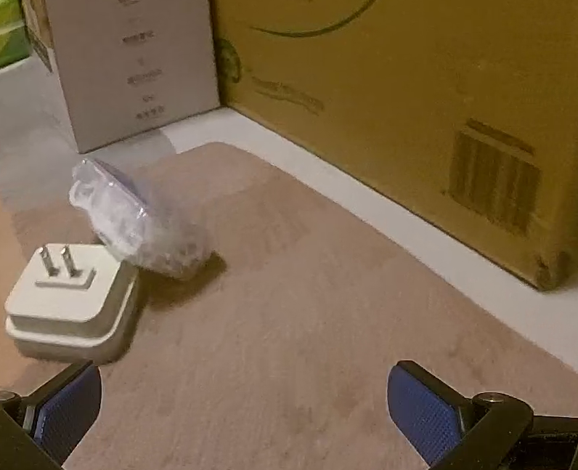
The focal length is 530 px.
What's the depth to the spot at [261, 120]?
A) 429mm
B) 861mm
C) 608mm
A)
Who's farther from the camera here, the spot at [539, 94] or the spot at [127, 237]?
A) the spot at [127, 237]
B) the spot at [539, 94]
A)
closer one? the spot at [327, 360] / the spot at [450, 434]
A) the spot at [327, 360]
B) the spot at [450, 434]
B)
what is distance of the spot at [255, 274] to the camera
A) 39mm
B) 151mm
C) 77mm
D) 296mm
D)
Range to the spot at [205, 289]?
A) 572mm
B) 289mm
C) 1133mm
B)
